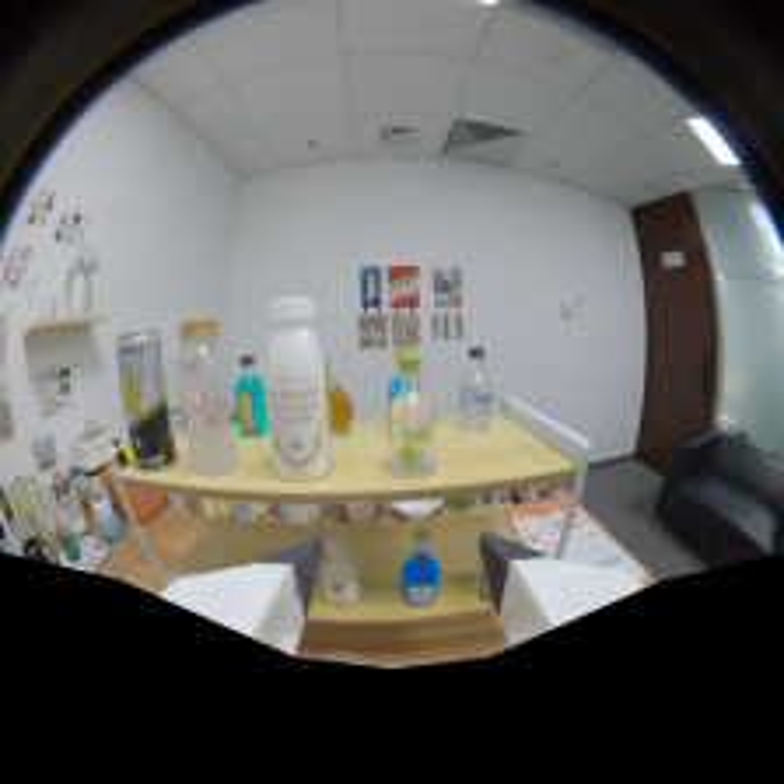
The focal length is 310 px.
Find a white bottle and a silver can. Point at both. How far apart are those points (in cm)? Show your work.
White bottle: at (299, 411), depth ≈ 23.0 cm
Silver can: at (141, 390), depth ≈ 22.2 cm
Offset across the image ≈ 17.2 cm
Depth offset = 23.0 - 22.2 = 0.8 cm
Total distance = √(offset across the image² + depth offset²) = √(17.2² + 0.8²) = 17.2 cm
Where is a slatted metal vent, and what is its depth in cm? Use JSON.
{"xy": [477, 141], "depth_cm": 147.8}
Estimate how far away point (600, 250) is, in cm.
195.0
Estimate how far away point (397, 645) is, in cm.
34.7
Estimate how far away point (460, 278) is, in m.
1.97
